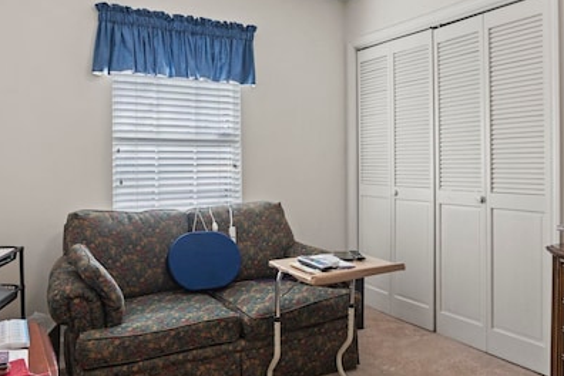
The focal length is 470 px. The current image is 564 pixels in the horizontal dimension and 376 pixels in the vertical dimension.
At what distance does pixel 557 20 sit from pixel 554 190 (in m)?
0.94

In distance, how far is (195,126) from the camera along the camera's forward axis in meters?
3.44

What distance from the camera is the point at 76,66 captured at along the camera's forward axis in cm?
299

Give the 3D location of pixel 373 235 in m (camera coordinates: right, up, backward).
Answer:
(0.77, -0.39, -4.00)

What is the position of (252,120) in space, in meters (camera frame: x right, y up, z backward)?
(-0.23, 0.54, -3.69)

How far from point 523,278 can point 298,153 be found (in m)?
1.86

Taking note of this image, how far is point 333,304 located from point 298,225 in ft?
4.16

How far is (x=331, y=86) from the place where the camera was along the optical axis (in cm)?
408

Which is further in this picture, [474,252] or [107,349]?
[474,252]

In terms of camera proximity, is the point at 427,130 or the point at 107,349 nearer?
the point at 107,349

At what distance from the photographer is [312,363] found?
8.99 ft

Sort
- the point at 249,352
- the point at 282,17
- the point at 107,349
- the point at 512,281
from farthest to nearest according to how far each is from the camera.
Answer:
1. the point at 282,17
2. the point at 512,281
3. the point at 249,352
4. the point at 107,349

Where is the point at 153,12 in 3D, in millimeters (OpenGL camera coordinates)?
(-900, 1226, -3194)

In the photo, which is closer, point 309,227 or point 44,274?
point 44,274

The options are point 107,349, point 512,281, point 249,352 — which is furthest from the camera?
point 512,281

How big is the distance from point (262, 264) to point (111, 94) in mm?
1546

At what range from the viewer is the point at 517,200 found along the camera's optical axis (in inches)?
115

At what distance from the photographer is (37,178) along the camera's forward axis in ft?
9.54

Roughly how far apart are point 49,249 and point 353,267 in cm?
191

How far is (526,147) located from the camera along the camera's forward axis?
2.86 metres

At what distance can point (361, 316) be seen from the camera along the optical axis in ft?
11.5

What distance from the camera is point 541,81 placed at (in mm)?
2751

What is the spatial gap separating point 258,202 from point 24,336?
1973mm
